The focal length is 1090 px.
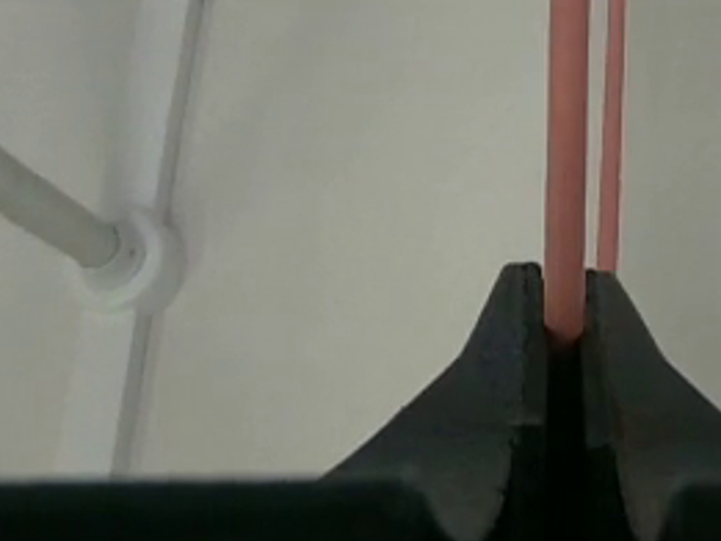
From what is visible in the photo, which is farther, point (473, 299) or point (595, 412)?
point (473, 299)

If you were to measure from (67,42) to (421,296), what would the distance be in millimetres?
279

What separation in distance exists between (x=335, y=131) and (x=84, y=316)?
164 mm

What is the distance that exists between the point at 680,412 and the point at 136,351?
1.760 ft

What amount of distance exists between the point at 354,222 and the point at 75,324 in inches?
6.31

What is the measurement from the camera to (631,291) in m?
0.555

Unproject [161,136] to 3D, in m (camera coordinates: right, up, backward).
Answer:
(-0.108, 0.076, -0.633)

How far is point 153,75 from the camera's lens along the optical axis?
0.645 meters

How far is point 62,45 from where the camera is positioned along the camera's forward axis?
27.16 inches

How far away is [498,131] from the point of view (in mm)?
600

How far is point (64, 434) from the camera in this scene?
1.953 ft

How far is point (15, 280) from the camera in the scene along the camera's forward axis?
0.651 metres

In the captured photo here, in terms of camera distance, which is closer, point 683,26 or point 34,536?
point 34,536

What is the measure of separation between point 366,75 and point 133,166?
137 millimetres

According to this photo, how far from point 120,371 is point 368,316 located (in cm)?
12.9

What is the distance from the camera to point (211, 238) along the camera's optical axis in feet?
2.057

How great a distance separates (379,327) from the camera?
587mm

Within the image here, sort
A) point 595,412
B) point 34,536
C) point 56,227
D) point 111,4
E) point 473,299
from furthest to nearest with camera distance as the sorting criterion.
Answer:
point 111,4 → point 473,299 → point 56,227 → point 595,412 → point 34,536

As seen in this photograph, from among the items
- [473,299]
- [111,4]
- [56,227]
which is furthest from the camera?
[111,4]

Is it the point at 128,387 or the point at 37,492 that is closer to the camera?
the point at 37,492

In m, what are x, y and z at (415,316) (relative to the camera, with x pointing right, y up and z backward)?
(0.030, -0.023, -0.583)

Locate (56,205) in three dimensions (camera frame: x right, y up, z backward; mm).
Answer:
(-135, 31, -528)

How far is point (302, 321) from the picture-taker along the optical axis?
59.9 cm
